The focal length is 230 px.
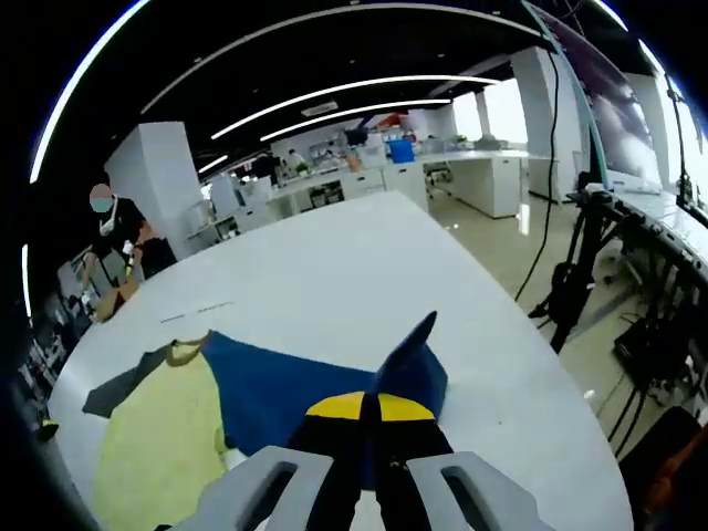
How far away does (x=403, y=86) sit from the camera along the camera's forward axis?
4.251m

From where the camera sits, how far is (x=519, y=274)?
148.0 cm

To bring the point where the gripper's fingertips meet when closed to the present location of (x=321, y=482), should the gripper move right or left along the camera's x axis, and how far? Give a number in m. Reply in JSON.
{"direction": "left", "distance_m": 0.023}

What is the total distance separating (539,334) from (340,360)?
215mm

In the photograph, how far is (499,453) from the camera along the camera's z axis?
0.120m

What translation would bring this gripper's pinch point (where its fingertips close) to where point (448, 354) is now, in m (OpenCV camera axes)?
(0.069, 0.013, 0.083)

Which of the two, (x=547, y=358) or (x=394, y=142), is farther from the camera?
(x=394, y=142)

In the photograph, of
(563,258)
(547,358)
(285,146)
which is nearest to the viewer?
(547,358)

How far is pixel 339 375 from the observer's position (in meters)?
0.220

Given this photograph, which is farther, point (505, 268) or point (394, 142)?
point (394, 142)

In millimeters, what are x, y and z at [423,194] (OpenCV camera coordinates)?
(573, -900, 2172)

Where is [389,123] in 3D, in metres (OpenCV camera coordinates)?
(0.590, -3.921, 4.721)

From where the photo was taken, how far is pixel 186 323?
0.379m

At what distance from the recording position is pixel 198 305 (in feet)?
1.408

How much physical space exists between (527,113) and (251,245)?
13.320 ft

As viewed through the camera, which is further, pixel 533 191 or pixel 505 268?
pixel 533 191

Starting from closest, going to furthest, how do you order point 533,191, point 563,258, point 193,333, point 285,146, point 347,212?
point 193,333 → point 347,212 → point 563,258 → point 533,191 → point 285,146

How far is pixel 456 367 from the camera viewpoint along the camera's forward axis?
0.642 feet

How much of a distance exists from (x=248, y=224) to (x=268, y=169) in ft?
6.259

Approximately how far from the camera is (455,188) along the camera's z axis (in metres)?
3.081

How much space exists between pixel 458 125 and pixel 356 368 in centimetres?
599.1

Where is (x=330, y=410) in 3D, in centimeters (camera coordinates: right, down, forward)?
(-1.4, 5.2, 8.5)

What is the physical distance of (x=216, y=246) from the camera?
929mm

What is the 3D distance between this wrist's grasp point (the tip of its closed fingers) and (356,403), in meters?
0.039

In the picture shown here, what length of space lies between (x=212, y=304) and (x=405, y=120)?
588.2 centimetres

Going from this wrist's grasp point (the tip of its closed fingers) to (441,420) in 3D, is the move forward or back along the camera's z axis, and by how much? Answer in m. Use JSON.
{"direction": "forward", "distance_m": 0.030}

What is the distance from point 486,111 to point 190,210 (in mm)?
5450
